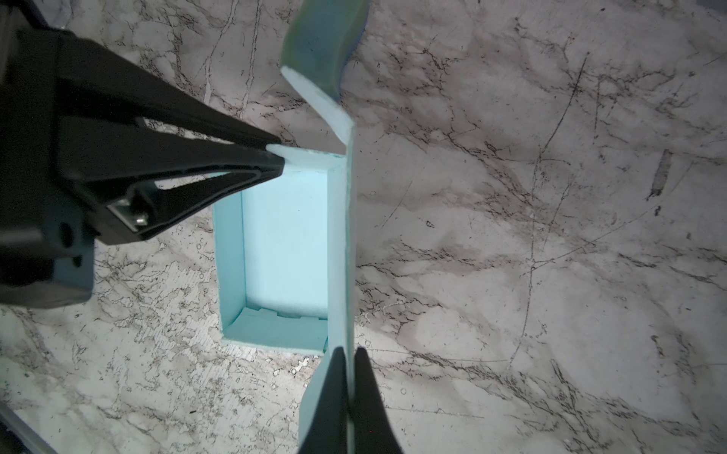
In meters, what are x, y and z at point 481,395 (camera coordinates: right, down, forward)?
(0.121, 0.156, 0.237)

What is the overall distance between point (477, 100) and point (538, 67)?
0.207 ft

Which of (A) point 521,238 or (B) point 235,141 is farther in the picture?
(A) point 521,238

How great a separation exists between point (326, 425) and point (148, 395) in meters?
0.344

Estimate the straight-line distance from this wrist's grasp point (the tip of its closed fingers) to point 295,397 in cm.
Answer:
21.5

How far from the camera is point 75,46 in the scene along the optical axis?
0.087 meters

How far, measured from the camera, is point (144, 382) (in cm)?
28.6

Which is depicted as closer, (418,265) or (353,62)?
(418,265)

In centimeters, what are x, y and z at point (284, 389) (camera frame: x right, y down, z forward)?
(-7.1, 16.6, 26.3)

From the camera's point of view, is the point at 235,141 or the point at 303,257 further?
the point at 303,257

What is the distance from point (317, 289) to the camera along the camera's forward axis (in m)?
0.253

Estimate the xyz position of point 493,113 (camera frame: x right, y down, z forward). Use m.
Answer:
(0.139, -0.096, 0.250)

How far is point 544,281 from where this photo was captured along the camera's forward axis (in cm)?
23.6

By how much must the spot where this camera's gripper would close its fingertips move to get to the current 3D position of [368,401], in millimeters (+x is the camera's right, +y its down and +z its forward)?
(5, -5, -27)

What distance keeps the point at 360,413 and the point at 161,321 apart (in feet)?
1.042

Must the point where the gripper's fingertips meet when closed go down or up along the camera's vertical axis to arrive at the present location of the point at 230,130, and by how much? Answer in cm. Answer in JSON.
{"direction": "up", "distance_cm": 8.8}

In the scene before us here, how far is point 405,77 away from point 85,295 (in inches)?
11.18

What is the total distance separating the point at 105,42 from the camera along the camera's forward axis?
321mm

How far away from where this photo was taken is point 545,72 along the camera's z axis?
246mm

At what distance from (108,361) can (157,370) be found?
65 mm

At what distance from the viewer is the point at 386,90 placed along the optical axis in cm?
26.6

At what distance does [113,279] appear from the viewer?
0.981 ft

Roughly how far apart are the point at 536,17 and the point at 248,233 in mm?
347

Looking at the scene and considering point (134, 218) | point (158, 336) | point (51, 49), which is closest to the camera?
point (51, 49)

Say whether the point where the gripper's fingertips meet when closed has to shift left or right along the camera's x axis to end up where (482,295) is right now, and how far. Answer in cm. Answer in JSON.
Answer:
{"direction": "right", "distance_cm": 12.5}

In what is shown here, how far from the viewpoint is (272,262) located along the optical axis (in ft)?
0.839

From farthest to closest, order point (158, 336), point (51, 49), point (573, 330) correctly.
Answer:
point (158, 336) → point (573, 330) → point (51, 49)
